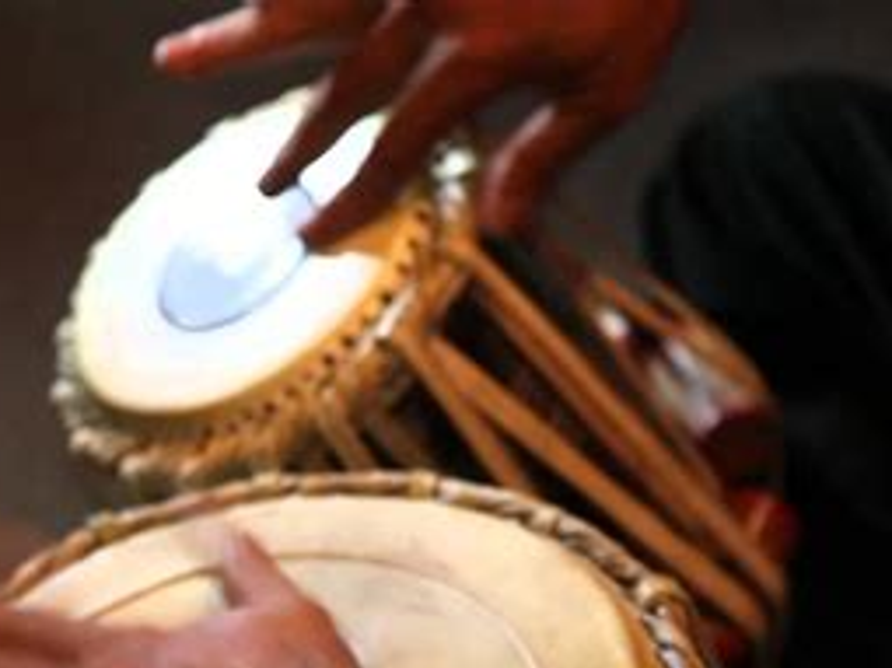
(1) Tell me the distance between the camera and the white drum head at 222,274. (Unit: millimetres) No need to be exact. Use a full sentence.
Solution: The distance between the lens and the white drum head at 222,274 is 929 millimeters.
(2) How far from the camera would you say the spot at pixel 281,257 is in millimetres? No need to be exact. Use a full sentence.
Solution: Looking through the camera, the spot at pixel 281,257 is about 921 millimeters away.
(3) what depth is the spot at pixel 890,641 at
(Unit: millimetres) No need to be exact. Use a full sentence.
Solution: Relative to the camera, the spot at pixel 890,641 sits at a depth of 984 millimeters.
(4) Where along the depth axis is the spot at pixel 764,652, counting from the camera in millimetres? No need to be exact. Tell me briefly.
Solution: The depth of the spot at pixel 764,652 is 984 millimeters.
